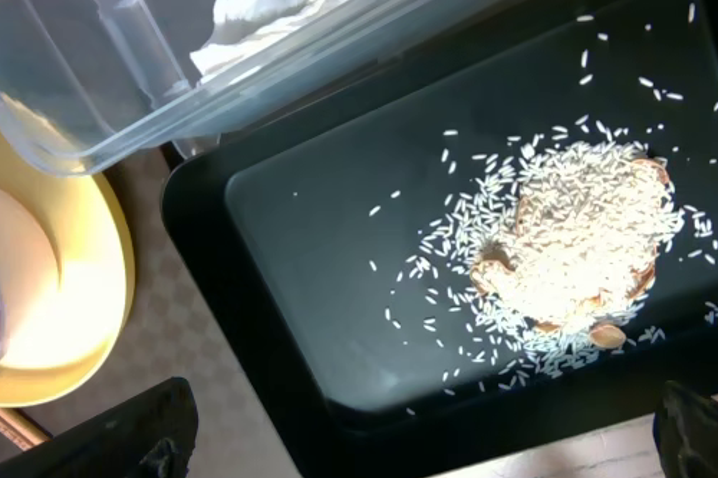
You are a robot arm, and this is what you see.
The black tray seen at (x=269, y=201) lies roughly 182 mm from the fingertips.
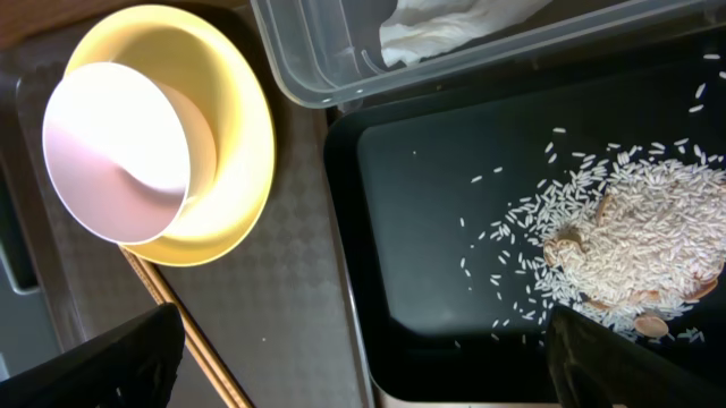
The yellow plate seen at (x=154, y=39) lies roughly 272 mm from the fingertips.
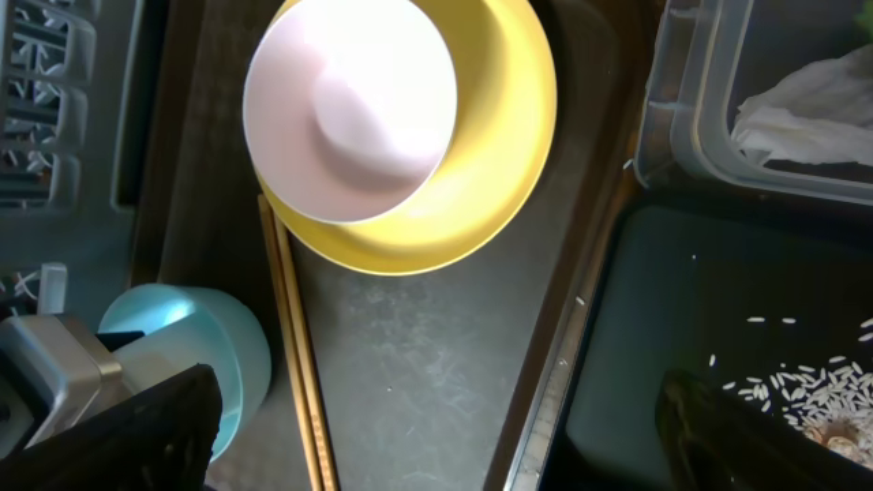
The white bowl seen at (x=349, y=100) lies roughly 217 mm from the fingertips.
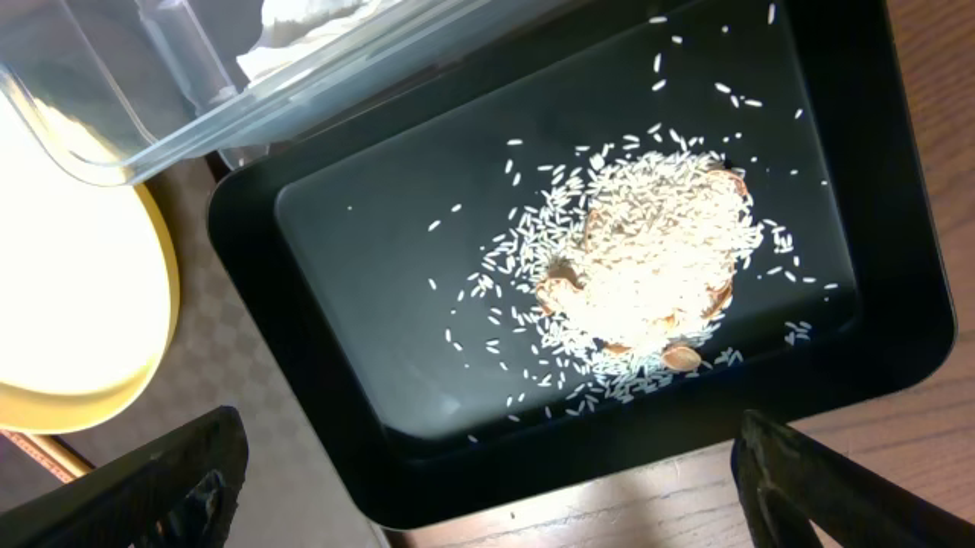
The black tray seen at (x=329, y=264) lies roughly 180 mm from the fingertips.
